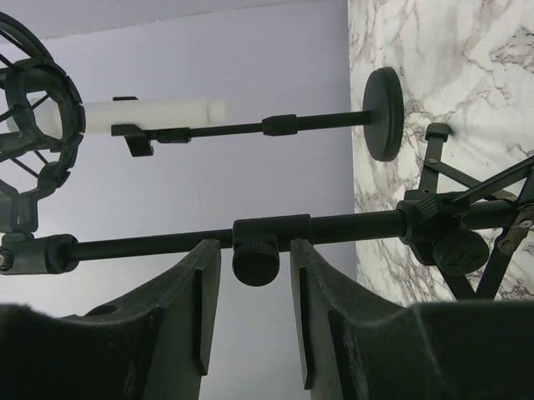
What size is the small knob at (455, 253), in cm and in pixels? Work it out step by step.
Physical size: about 2.2 cm
Edge pixels: (436, 261), (485, 242)
Size in pixels = sqrt((485 - 436)^2 + (261 - 242)^2) = 53 px
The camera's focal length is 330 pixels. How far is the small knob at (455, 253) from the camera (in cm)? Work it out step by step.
Depth = focal length * physical size / size in pixels = 330 * 2.2 / 53 = 13.7 cm
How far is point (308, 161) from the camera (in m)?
0.65
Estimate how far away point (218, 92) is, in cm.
63.0
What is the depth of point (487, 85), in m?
0.20
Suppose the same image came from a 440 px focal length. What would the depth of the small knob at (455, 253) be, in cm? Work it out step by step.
Depth = focal length * physical size / size in pixels = 440 * 2.2 / 53 = 18.3 cm
